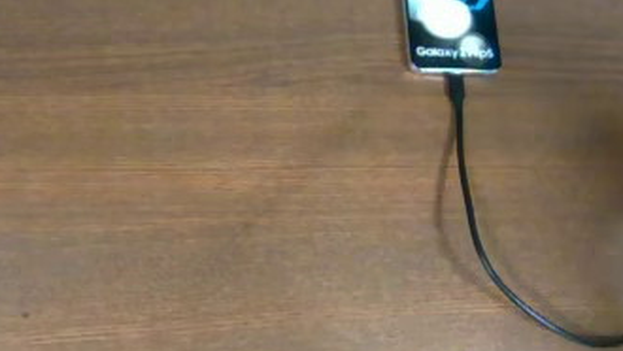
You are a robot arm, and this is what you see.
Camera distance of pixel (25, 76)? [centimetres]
Around 40.6 cm.

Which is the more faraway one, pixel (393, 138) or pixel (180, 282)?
Looks like pixel (393, 138).

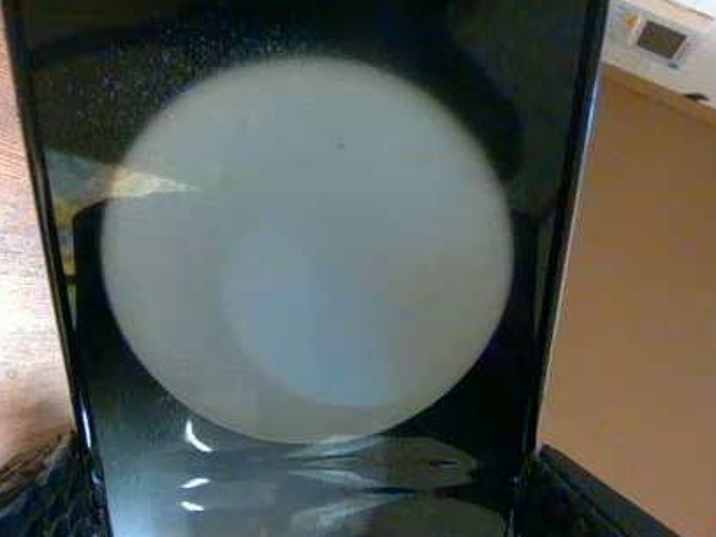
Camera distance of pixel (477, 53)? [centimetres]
Around 7.2 cm.

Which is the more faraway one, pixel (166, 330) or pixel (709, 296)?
Looks like pixel (709, 296).

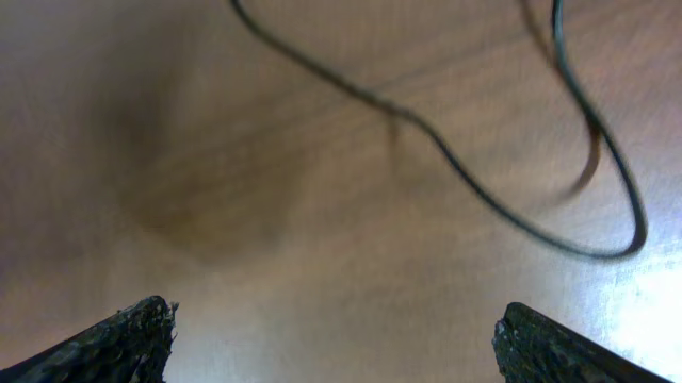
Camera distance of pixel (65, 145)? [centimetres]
Around 28.0 cm.

